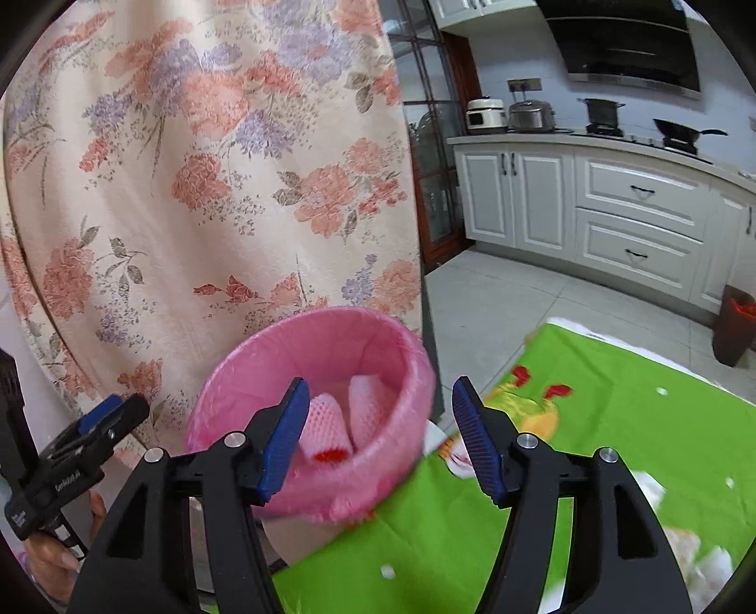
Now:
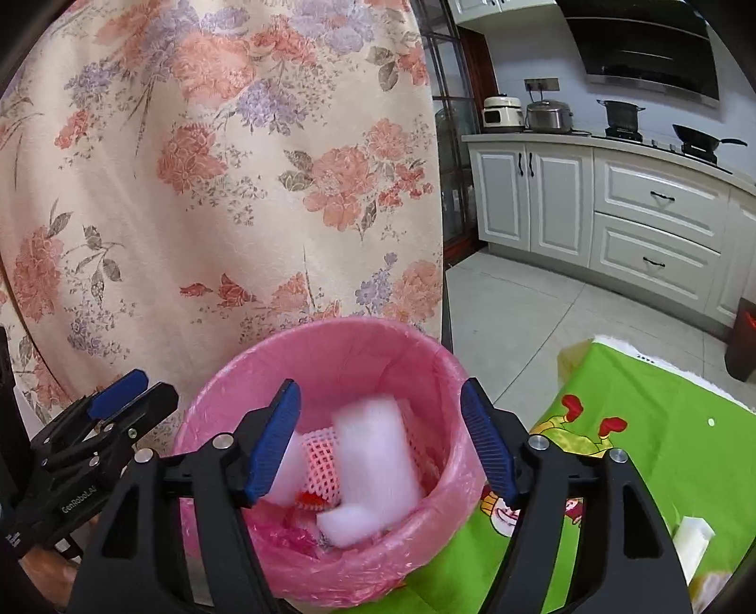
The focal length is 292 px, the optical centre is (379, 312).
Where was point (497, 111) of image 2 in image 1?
[480, 114]
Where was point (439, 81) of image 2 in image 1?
[423, 86]
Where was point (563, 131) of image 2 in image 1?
[545, 129]
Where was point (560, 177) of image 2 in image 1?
[542, 175]
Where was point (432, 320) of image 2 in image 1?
[412, 312]
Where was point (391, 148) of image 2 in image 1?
[368, 163]
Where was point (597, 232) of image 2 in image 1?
[579, 227]
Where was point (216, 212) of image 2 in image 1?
[224, 226]
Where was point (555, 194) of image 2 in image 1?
[538, 192]
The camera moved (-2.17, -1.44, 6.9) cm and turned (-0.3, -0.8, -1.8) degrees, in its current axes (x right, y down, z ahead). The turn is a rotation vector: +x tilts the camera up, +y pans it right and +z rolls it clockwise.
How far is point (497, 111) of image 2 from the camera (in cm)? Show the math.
Same point in image 1: (480, 114)
Lens distortion: too large to triangulate
Estimated depth ≈ 129.5 cm
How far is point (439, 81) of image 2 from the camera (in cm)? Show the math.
Same point in image 1: (423, 86)
Lens distortion: too large to triangulate
Estimated depth ≈ 141.3 cm
